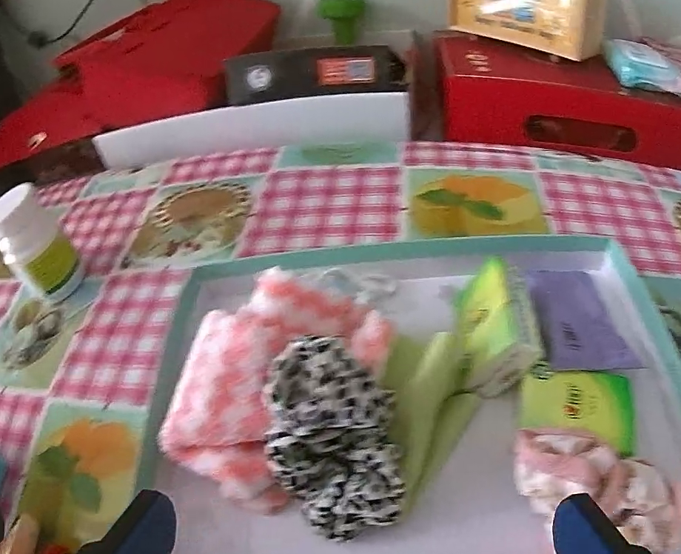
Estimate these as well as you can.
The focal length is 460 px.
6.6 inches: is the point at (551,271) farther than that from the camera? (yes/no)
Yes

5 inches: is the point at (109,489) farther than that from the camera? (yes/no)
Yes

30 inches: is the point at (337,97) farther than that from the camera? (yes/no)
No

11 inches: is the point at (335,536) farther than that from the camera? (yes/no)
No

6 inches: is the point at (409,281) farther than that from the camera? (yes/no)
Yes

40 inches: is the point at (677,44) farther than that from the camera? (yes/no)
No

